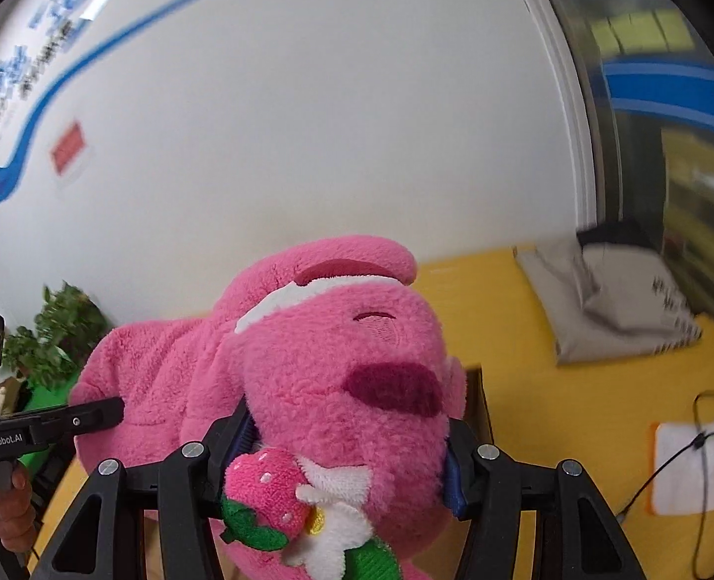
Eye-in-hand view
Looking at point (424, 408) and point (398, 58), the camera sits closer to point (424, 408).
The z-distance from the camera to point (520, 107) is five hundred four millimetres.
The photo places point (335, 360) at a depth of eighty-three millimetres.
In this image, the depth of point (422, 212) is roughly six hundred fifty-eight millimetres.
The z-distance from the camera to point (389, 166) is six hundred eleven millimetres.
